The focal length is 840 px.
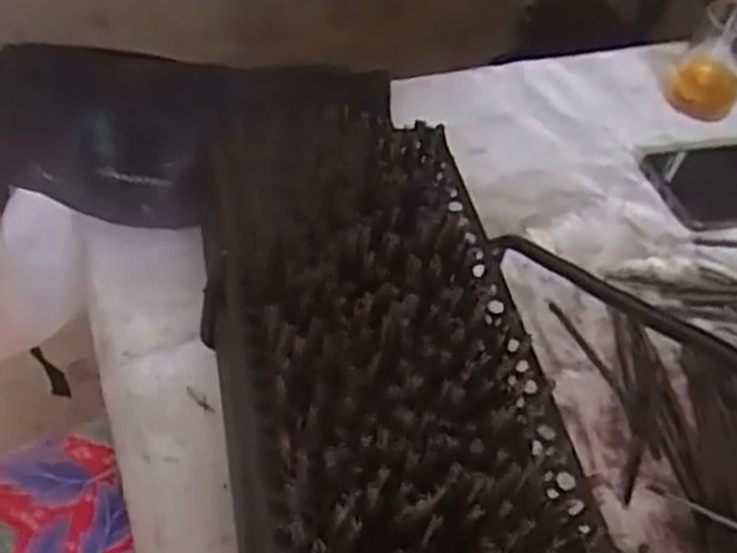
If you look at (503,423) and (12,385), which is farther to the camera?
(12,385)

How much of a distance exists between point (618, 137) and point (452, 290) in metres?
0.355

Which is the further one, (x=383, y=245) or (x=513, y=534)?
(x=383, y=245)

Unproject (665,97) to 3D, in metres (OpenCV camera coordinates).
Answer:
(0.255, -0.156, 0.753)

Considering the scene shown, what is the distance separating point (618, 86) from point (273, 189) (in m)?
0.444

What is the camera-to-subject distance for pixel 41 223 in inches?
25.04

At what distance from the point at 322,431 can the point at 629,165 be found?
16.73 inches

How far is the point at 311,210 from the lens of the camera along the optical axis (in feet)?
1.327

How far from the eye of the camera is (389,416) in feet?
1.112

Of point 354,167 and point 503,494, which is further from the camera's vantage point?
point 354,167

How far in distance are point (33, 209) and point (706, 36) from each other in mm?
582

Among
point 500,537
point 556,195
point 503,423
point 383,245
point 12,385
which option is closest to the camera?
point 500,537

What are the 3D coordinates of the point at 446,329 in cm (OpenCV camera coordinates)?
(3.4, 2.3, 37.6)

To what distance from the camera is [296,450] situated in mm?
330

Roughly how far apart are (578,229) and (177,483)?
0.326 m

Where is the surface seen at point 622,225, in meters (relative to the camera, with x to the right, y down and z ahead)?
(0.178, -0.037, 0.615)

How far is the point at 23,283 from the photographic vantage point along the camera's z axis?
676mm

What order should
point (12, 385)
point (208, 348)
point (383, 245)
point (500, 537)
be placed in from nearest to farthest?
point (500, 537)
point (383, 245)
point (208, 348)
point (12, 385)

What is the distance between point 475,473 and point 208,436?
0.555 ft

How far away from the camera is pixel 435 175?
1.499ft

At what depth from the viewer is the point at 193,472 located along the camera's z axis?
42.9 cm

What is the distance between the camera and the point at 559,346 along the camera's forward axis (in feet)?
1.741

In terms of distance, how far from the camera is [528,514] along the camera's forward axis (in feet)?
1.060
